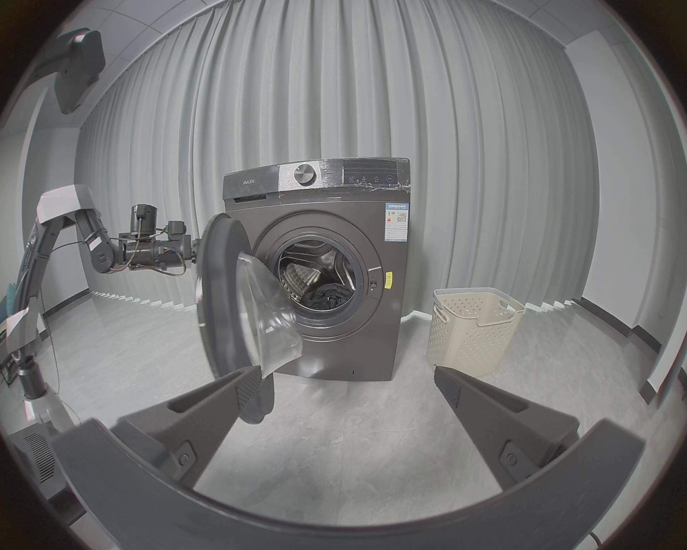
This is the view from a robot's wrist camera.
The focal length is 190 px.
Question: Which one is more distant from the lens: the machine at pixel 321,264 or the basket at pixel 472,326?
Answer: the machine

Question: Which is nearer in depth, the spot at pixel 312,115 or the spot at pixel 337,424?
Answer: the spot at pixel 337,424

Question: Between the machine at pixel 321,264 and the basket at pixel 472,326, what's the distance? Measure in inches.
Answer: 26.9 inches

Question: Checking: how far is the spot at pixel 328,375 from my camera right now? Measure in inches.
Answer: 28.5 inches

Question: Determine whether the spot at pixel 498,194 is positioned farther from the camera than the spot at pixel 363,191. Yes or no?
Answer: yes

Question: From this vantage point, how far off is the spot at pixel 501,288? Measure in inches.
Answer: 43.3 inches

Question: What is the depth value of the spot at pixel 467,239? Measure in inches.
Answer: 40.3 inches

